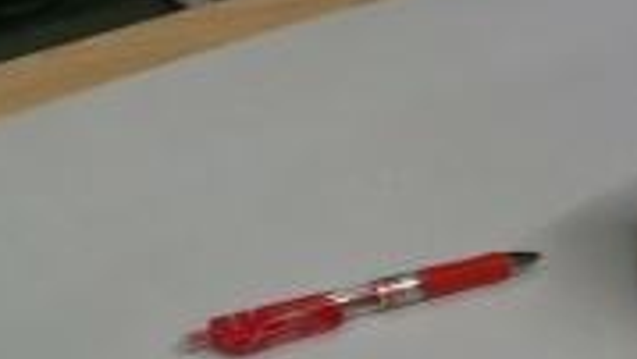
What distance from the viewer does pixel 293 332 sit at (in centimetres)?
28.6

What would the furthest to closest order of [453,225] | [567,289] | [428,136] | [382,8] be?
[382,8], [428,136], [453,225], [567,289]

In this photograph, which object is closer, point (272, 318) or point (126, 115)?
point (272, 318)

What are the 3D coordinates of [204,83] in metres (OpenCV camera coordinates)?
(-0.066, -0.054, 0.440)

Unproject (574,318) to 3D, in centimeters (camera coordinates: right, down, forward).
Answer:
(9.7, 5.4, 30.8)

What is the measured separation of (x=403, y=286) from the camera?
0.993 feet

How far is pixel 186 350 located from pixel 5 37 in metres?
1.780

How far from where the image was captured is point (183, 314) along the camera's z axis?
0.965 feet

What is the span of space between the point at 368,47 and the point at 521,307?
222mm

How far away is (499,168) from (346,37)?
15.3 centimetres

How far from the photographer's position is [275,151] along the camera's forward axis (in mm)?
389

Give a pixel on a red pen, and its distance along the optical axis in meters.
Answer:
[368, 296], 0.298 meters

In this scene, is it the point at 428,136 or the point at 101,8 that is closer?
the point at 428,136

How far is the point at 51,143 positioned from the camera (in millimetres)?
382

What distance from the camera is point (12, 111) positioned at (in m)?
0.440

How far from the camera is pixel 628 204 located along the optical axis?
370 millimetres

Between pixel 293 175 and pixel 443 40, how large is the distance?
0.173 metres

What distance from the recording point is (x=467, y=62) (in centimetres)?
47.5
